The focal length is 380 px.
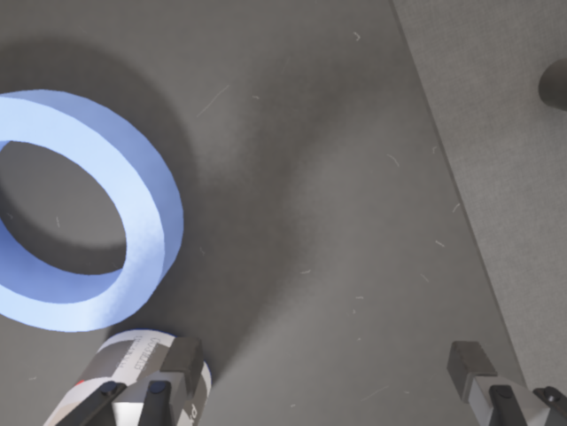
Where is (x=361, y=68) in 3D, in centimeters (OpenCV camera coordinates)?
(3.1, -5.7, 15.2)

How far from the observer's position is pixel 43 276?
0.197 m

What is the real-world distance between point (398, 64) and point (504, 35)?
0.674 meters

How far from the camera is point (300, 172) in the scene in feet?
0.563

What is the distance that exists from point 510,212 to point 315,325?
75.5 centimetres

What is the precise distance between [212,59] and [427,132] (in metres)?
0.094

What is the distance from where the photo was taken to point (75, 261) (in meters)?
0.202

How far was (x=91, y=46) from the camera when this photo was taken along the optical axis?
159mm

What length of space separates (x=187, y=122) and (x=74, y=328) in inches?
4.42

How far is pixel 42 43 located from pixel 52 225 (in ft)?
0.275

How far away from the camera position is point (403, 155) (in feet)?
0.538

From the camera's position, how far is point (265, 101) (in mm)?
161

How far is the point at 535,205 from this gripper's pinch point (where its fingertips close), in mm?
824

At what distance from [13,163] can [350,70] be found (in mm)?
157

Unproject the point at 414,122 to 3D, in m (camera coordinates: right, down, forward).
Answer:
(0.055, -0.038, 0.158)

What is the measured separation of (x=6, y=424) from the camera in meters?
0.259

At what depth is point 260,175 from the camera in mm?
174

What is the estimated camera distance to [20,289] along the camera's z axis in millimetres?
186

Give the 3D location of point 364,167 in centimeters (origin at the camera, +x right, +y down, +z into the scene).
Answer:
(3.6, -2.0, 16.8)
